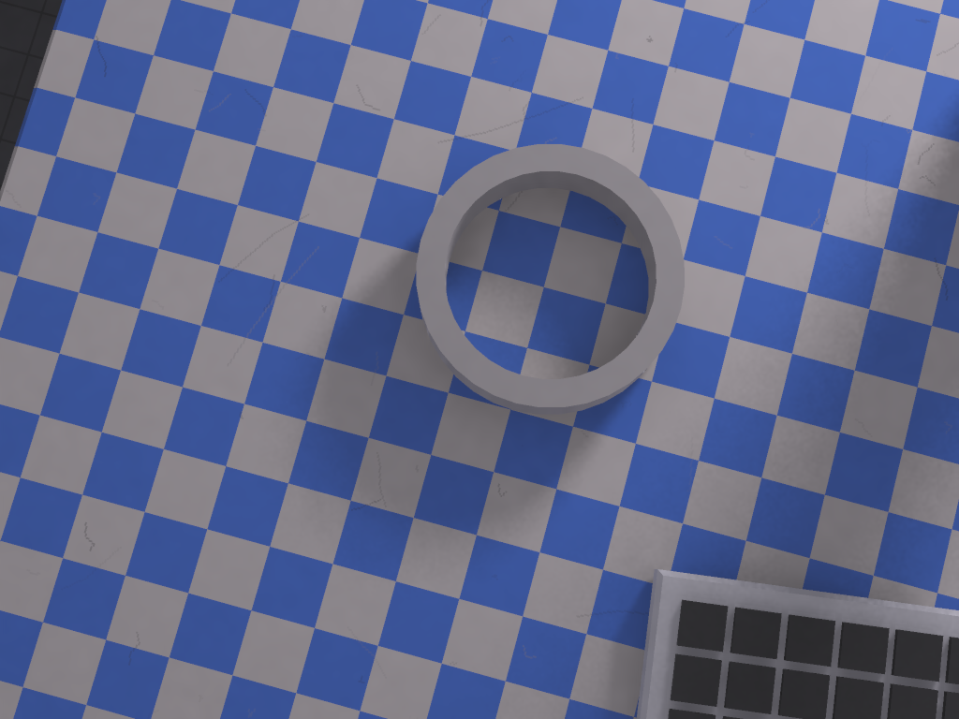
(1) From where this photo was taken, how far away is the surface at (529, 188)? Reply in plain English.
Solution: Along the camera's viewing axis, the surface at (529, 188) is 56.2 cm out.
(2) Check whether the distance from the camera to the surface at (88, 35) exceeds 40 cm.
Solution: Yes
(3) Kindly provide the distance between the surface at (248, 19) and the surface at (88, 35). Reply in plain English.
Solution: From the surface at (248, 19) to the surface at (88, 35) it is 6.2 cm.
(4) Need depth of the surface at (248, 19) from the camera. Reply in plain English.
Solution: From the viewpoint of this photo, the surface at (248, 19) is 57.2 cm away.
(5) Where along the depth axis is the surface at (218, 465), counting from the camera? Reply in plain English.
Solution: The estimated depth of the surface at (218, 465) from the camera is 54.9 cm.
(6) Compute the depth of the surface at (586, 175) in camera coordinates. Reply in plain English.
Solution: Seen from the camera, the surface at (586, 175) lies at a depth of 53.9 cm.
